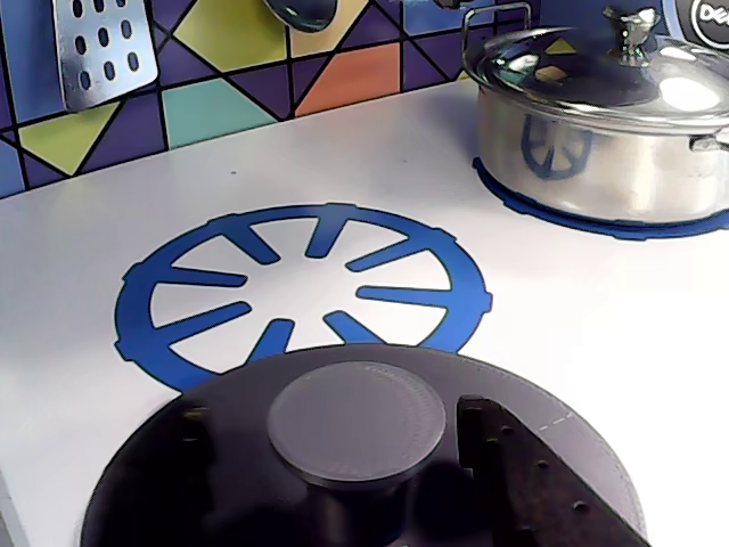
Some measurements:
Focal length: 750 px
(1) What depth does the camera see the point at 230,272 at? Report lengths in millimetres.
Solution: 192 millimetres
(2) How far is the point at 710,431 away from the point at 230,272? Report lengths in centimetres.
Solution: 12.0 centimetres
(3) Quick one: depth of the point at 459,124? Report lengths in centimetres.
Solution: 29.6 centimetres
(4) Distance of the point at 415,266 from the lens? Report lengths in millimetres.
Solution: 196 millimetres
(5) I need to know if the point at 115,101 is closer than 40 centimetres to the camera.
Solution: Yes
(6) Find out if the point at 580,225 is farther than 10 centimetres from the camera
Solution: Yes
